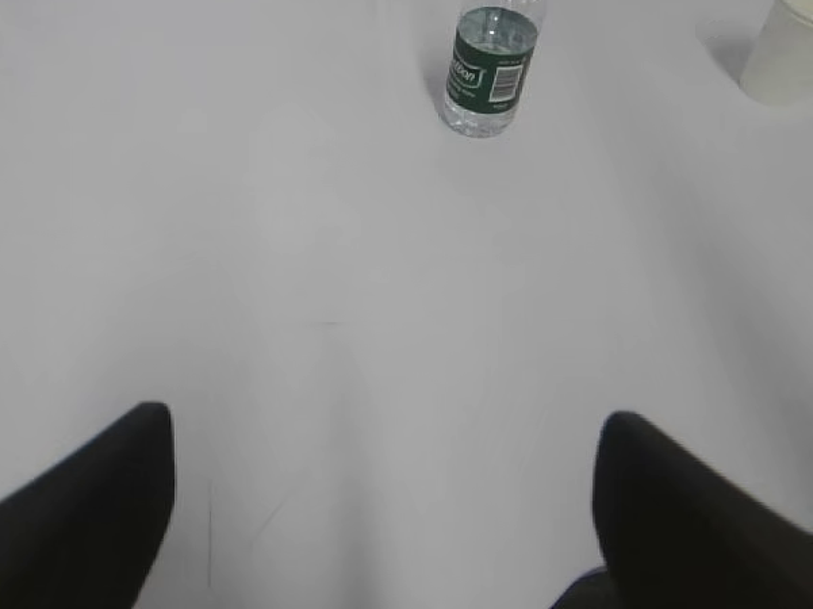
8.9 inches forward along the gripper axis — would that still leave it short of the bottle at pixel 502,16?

yes

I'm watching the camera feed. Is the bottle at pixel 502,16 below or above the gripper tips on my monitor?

above

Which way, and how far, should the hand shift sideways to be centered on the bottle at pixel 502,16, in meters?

right 0.076 meters

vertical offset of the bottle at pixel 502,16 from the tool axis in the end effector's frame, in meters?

up 0.065 meters

